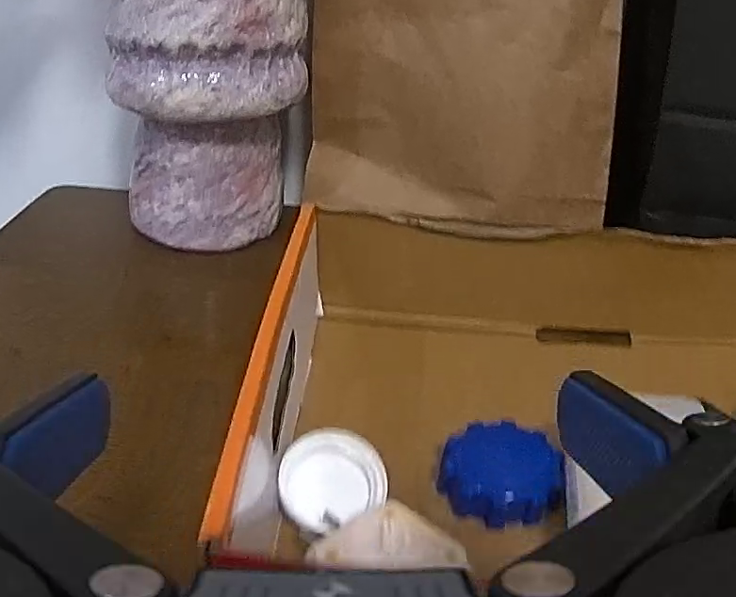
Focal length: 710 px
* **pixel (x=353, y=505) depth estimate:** 0.26m
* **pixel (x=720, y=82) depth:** 0.37m
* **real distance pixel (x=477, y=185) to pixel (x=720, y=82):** 0.17m
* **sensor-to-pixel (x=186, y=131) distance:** 0.42m
